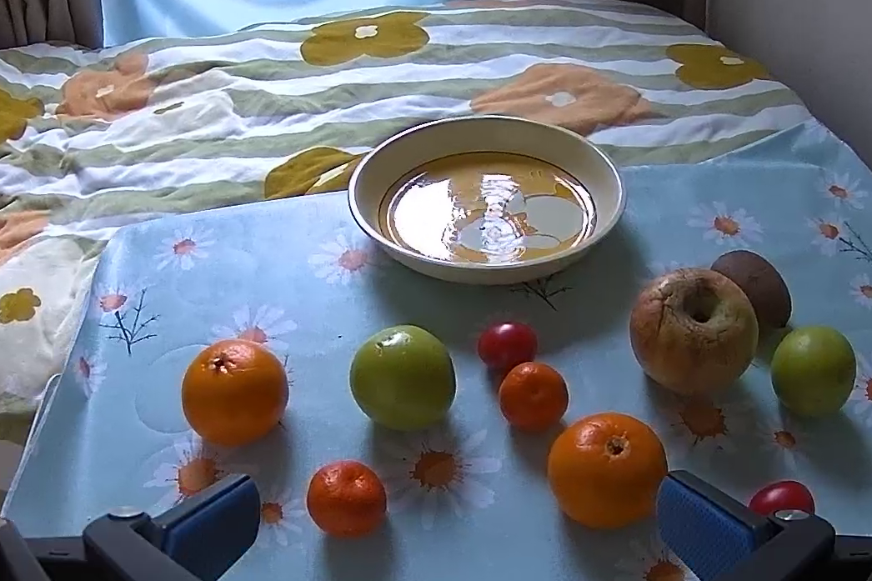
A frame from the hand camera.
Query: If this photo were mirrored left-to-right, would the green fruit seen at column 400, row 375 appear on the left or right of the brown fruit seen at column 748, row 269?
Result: Right
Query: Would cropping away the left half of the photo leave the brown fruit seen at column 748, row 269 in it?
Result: Yes
